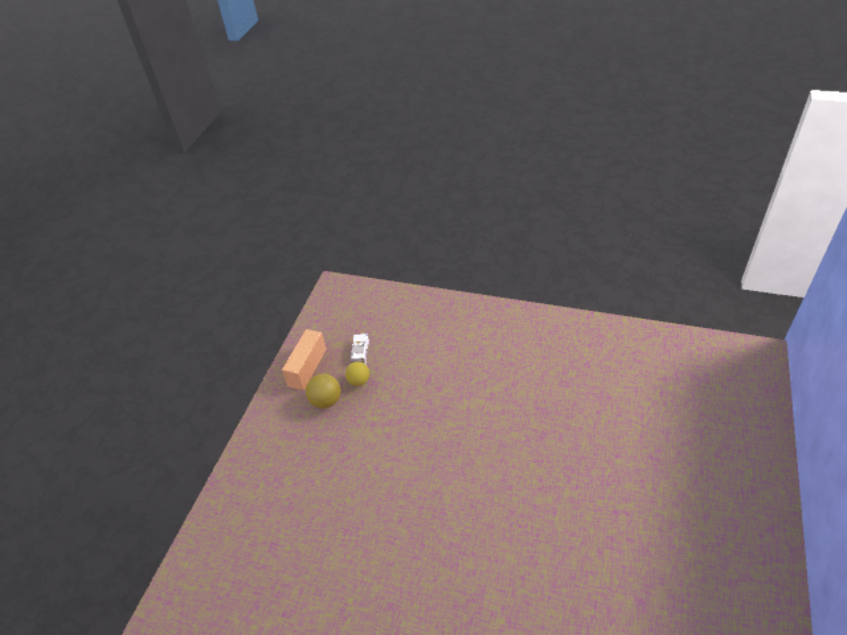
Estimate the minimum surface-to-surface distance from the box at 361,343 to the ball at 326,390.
5.7 centimetres.
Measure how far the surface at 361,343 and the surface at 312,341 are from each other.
8.6 centimetres.
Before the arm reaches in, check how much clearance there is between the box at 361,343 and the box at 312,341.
5.1 centimetres.
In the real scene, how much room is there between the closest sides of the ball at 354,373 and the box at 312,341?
6.4 centimetres.
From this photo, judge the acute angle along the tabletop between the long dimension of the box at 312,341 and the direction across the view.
71°.
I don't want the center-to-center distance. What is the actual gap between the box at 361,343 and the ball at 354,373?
1.6 centimetres.
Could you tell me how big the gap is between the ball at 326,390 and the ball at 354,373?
1.7 centimetres.
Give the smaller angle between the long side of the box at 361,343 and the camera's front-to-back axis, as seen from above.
7°.
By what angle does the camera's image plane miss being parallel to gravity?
47°.
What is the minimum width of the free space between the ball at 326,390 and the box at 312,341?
2.0 centimetres.
